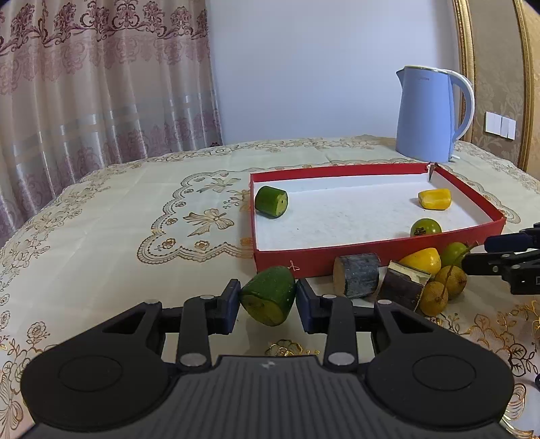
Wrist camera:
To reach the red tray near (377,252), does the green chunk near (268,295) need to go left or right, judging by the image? right
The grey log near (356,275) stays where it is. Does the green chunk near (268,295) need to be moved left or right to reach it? right
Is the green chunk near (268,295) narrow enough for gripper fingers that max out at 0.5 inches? no
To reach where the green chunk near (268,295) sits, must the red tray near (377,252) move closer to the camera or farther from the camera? closer
